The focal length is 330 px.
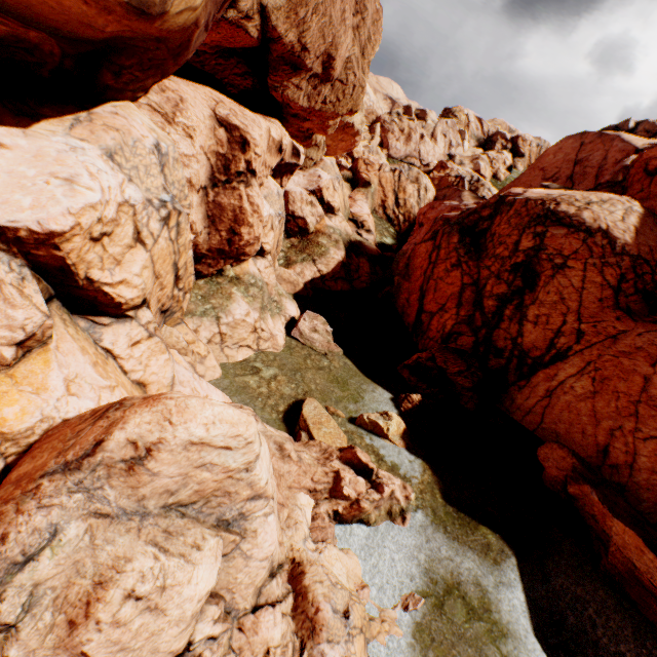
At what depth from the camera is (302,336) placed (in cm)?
2061

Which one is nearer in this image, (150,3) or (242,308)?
(150,3)

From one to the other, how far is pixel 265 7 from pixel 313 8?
2684 millimetres

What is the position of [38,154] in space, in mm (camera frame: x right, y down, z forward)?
(-6587, -3952, 7461)

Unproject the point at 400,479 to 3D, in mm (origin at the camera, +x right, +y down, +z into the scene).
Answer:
(2871, 6007, 13031)

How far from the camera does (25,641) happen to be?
4602 mm

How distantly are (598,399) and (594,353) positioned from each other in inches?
89.4

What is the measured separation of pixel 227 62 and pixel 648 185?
28.3 m

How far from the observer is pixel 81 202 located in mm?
7059

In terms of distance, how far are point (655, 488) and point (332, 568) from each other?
14.1 meters

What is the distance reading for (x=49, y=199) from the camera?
22.2 ft

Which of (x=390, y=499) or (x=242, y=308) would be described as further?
(x=242, y=308)

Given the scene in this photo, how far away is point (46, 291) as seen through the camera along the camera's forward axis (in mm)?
7578

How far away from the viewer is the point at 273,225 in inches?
789

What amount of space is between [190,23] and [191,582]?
39.6 ft

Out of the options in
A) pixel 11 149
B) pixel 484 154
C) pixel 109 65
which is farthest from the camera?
pixel 484 154

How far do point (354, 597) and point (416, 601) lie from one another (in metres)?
2.47

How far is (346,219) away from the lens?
3603cm

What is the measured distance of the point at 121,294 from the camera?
8.62 meters

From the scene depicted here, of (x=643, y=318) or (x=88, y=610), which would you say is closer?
(x=88, y=610)

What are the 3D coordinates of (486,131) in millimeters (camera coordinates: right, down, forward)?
(34088, -42526, 71062)

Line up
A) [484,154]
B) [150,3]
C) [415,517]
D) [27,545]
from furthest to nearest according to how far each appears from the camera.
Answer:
[484,154] → [415,517] → [150,3] → [27,545]

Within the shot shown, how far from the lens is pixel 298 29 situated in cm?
1639
